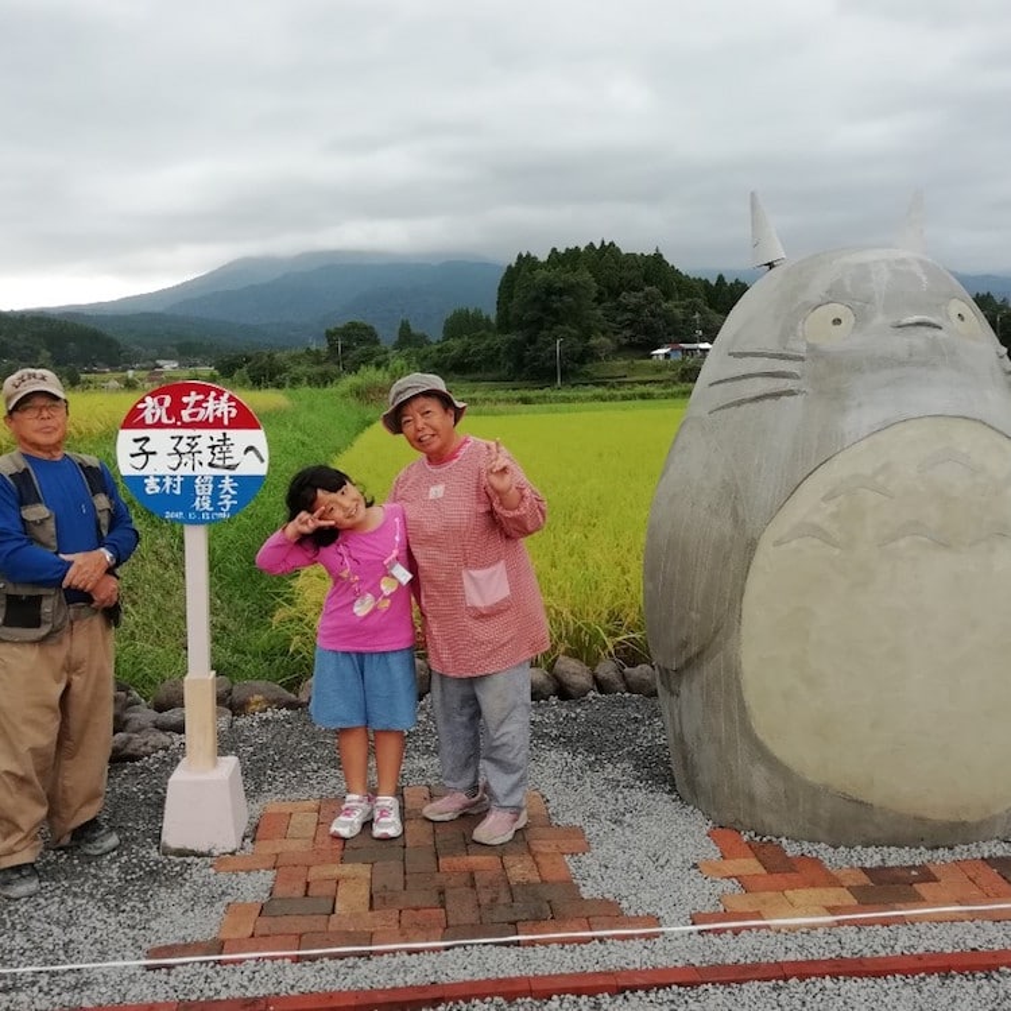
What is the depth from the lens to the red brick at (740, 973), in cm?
243.0
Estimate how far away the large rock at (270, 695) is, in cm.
468.4
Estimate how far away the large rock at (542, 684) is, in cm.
475.8
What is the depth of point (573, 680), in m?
4.805
